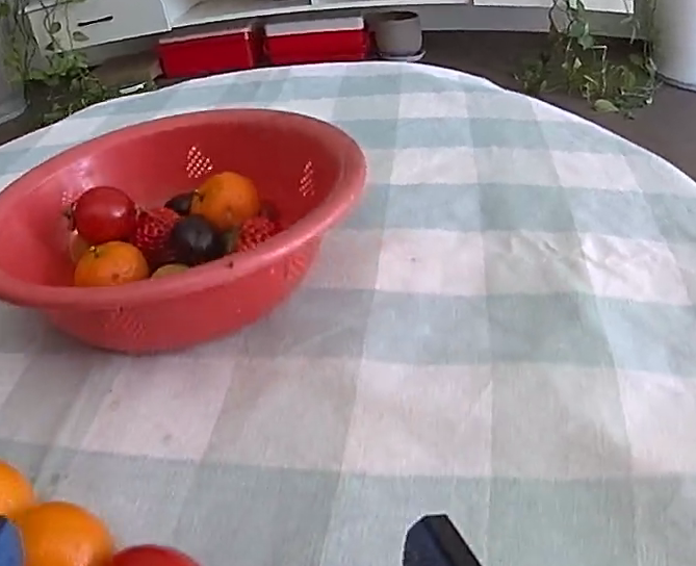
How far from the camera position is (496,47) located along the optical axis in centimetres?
210.6

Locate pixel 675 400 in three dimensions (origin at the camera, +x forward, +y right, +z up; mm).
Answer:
(232, 135, -42)

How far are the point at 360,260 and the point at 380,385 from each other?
9.0cm

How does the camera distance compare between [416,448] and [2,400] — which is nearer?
[416,448]

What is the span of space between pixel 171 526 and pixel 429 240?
200 millimetres

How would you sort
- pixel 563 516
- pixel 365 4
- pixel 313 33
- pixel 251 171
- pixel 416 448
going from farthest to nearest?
pixel 313 33
pixel 365 4
pixel 251 171
pixel 416 448
pixel 563 516

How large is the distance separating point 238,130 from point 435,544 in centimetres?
30.2

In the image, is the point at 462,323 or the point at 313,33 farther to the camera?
the point at 313,33

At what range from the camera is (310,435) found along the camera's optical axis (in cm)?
23.5

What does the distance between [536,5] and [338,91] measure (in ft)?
5.02

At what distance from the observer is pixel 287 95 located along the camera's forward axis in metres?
0.54

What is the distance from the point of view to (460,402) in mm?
242

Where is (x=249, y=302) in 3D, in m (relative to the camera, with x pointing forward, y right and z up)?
(0.261, -0.041, -0.008)

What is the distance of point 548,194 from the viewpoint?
370mm

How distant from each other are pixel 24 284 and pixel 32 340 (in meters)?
0.08

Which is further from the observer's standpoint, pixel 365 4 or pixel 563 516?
pixel 365 4

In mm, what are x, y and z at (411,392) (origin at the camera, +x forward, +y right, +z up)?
(248, 26, -42)

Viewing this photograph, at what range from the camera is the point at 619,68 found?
5.670ft

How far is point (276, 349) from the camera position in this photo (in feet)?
0.90

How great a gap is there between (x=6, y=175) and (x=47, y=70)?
1859mm

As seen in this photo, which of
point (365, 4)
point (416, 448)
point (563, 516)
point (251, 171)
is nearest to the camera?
point (563, 516)

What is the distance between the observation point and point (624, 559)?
18.1 centimetres

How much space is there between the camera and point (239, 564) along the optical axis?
0.629ft
